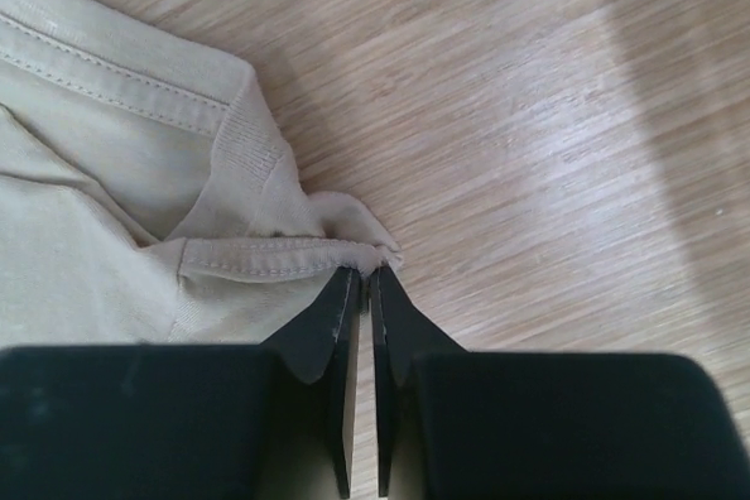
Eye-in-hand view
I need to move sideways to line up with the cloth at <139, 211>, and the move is 0.069 metres to the left.
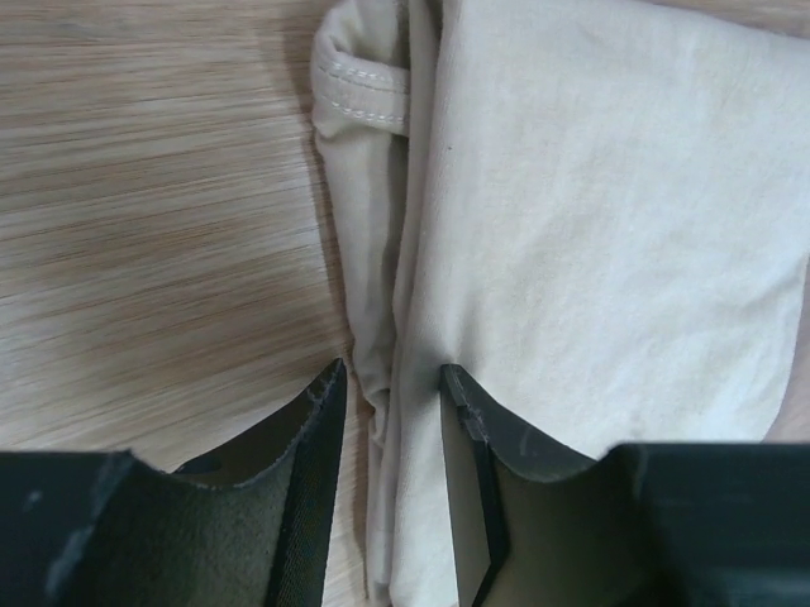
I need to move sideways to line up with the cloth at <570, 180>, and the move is 0.056 metres to the right.
